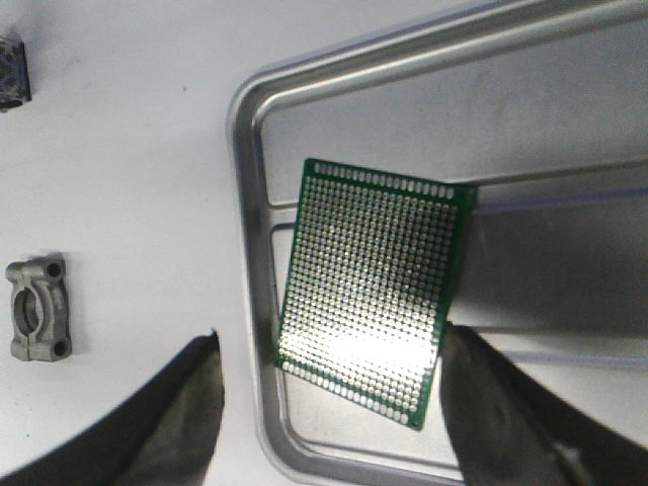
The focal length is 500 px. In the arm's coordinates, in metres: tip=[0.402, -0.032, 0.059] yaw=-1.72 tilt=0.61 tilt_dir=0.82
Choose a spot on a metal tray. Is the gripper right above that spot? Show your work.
Metal tray: pixel (518, 100)
Going straight down, the gripper lands at: (412, 325)
Offset right in the picture ≈ 0.033 m
Offset up in the picture ≈ 0.067 m
Picture right, in the arm's axes = (cos(yaw), sin(yaw)) = (cos(-1.72), sin(-1.72)) = (-0.149, -0.989)
Picture up, in the arm's axes = (-sin(yaw), cos(yaw)) = (0.989, -0.149)
Move = offset right × picture right + offset up × picture up = 0.033 × (-0.149, -0.989) + 0.067 × (0.989, -0.149) = (0.061, -0.043) m
New position = tip + move = (0.402, -0.032) + (0.061, -0.043) = (0.463, -0.075) m
Distance to move = √(0.061² + (-0.043)²) = 0.075 m
Lined up (within 0.02 m)? 0.075 ≥ 0.02, so no
